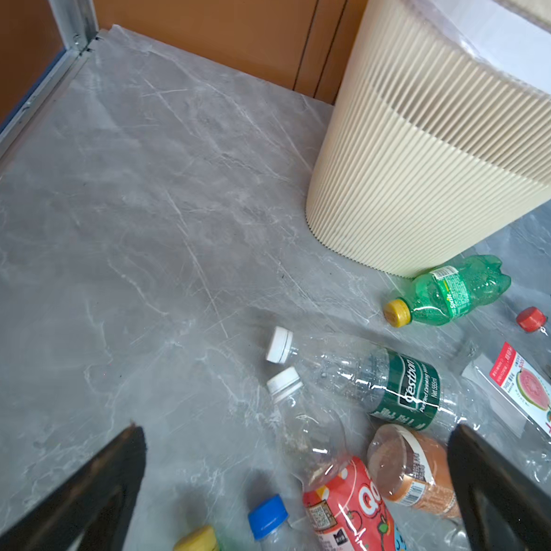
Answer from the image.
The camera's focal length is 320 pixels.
Left or right: which way must the jaws travel to line up with the red-labelled bottle located at [345, 509]?
right
How much up-down offset separates the red-labelled bottle located at [345, 509] from the TCP's approach line in the tool frame in inches?
down by 7.0 in
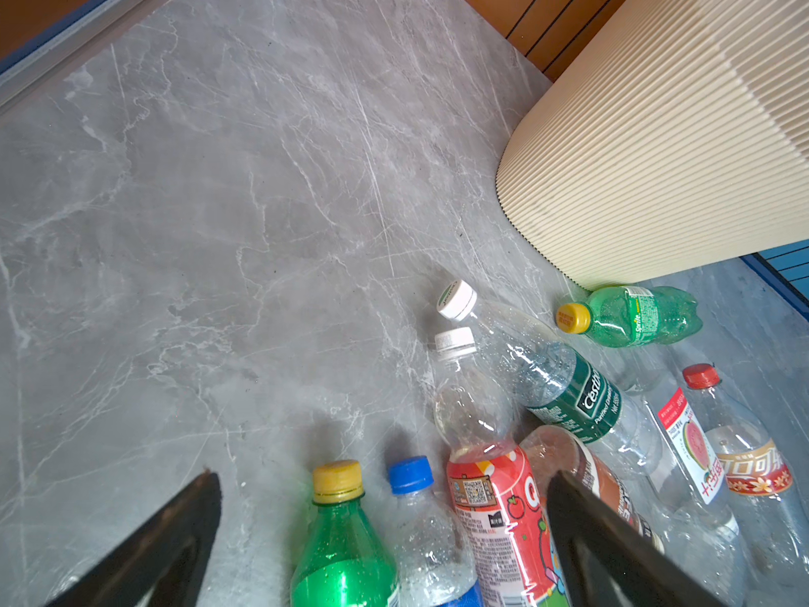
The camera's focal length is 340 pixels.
Left or right: which way must the jaws travel to line up with the small green bottle?
right
